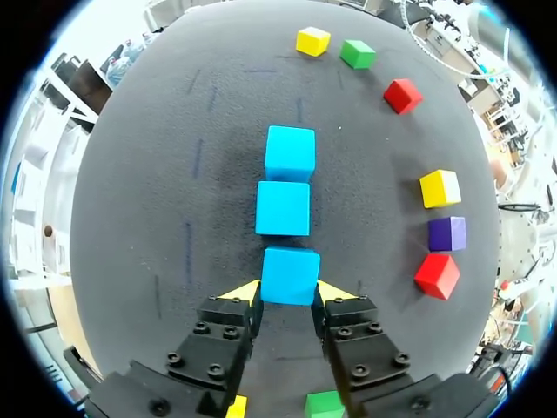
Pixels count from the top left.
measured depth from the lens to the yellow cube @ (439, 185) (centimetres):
11.9
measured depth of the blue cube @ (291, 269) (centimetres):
9.2
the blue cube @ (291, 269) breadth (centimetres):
2.9
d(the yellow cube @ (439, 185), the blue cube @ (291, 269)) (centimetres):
14.6
